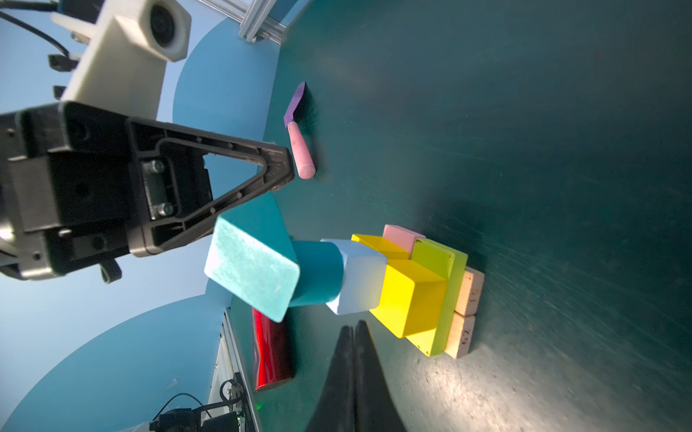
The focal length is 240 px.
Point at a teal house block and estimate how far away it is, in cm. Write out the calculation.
Position in the image: (253, 266)
Edges: (230, 209), (271, 319)
Size in pixels = √((271 - 230)² + (319 - 209)²) = 117 px
True size ≈ 4.5 cm
Depth = focal length · true size / size in pixels = 240 · 4.5 / 117 = 9.2 cm
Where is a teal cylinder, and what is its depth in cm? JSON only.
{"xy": [318, 255], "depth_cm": 11.8}
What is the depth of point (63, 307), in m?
0.512
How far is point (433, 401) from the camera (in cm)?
16.6
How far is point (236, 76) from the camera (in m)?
0.612
